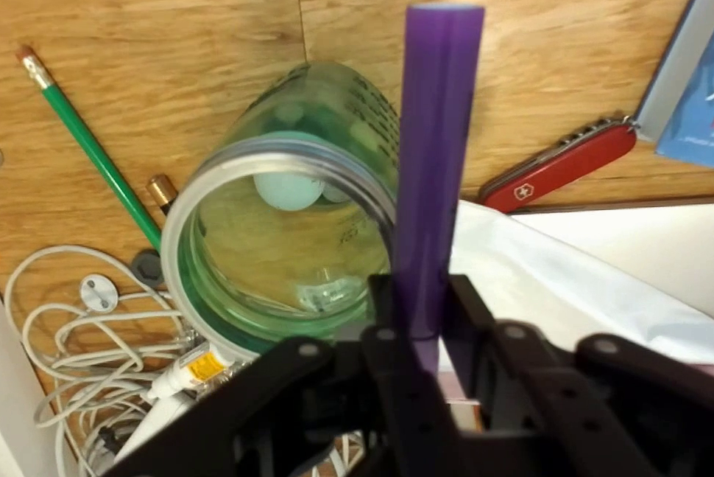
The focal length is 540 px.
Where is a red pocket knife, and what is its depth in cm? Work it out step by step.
Location: (600, 143)
Edges: (548, 148), (566, 184)
Size in pixels = sqrt((566 - 548)^2 + (184 - 148)^2) = 40 px
True size ≈ 2.3 cm
Distance from the camera = focal length * true size / size in pixels = 540 * 2.3 / 40 = 31.1 cm
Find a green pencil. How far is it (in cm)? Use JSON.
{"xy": [27, 57], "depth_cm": 32.1}
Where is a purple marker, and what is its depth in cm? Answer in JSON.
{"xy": [443, 25], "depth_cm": 11.6}
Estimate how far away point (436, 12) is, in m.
0.116
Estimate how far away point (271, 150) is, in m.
0.170
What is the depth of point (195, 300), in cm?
19.9
